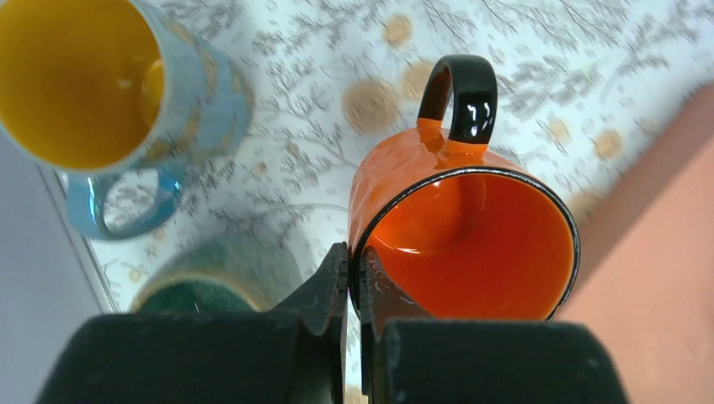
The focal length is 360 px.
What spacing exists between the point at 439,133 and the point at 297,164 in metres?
0.145

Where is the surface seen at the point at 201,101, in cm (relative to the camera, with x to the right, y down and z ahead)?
(-7.8, -5.2, 18.0)

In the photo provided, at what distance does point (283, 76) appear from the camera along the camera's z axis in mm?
261

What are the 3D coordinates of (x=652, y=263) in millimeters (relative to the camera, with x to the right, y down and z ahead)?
(213, 42, 259)

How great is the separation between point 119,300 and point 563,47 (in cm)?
39.4

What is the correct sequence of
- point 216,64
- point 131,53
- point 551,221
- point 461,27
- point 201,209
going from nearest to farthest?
point 551,221 < point 216,64 < point 131,53 < point 461,27 < point 201,209

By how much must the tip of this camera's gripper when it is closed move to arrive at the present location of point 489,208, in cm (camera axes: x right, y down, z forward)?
(6.6, -1.8, 2.7)

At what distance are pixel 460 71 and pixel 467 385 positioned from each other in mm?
112

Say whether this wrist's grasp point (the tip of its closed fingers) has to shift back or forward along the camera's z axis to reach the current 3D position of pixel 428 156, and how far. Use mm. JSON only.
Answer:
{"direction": "back", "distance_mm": 20}

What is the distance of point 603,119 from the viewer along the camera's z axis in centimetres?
25.9

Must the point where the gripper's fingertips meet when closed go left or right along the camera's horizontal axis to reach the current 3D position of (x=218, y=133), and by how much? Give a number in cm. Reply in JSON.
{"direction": "left", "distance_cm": 8.1}

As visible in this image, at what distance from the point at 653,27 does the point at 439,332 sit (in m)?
0.321

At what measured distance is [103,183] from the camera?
174 millimetres

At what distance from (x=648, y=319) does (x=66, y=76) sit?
0.402 metres

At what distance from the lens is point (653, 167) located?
260mm

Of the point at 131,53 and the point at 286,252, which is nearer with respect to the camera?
the point at 131,53

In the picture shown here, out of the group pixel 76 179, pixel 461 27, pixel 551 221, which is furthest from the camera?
pixel 461 27

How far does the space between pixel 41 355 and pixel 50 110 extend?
215 millimetres

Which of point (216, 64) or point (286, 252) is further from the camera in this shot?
point (286, 252)

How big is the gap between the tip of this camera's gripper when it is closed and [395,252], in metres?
0.046

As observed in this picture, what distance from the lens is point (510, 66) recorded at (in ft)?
0.837

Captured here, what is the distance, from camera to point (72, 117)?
182 mm

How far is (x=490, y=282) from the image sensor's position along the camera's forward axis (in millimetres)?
164

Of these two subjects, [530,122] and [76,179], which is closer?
[76,179]

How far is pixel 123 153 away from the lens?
0.203 metres

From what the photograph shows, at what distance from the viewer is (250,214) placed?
280 millimetres

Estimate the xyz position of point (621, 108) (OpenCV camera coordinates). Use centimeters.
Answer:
(18.9, -7.0, 25.7)
